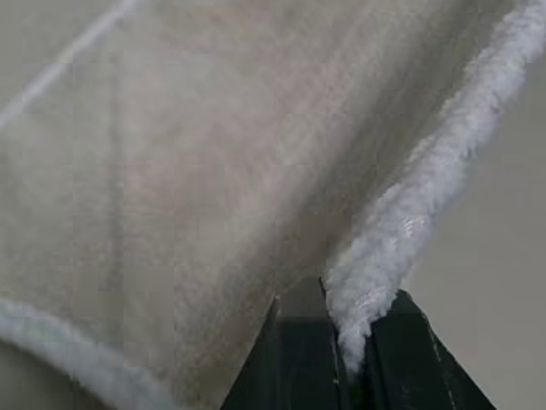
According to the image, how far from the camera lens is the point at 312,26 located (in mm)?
245

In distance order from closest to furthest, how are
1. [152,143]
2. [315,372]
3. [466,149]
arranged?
[315,372]
[466,149]
[152,143]

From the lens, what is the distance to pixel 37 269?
19.6 centimetres

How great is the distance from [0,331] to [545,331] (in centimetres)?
15.9

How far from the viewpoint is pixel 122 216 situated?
0.203 metres

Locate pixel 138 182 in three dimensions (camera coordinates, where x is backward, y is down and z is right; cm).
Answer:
(-21.2, -0.7, -4.5)

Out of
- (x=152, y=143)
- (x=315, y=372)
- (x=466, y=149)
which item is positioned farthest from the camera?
(x=152, y=143)

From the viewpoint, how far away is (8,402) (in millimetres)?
172

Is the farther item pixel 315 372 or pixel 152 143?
pixel 152 143

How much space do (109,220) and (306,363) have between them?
0.479ft

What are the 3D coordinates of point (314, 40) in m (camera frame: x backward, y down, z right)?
(-0.240, -0.062, 0.016)

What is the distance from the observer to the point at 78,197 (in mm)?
212

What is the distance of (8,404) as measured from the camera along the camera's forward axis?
17.2 cm

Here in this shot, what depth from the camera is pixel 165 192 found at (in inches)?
8.11

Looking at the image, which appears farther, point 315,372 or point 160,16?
point 160,16

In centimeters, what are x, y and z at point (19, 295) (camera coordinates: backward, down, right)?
(-19.0, 2.8, -7.8)

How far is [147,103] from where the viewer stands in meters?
0.236

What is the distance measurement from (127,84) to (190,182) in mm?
61

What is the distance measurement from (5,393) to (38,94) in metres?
0.122

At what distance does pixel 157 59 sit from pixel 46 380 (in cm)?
13.3

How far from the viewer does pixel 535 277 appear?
185mm

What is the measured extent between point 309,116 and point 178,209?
0.187ft
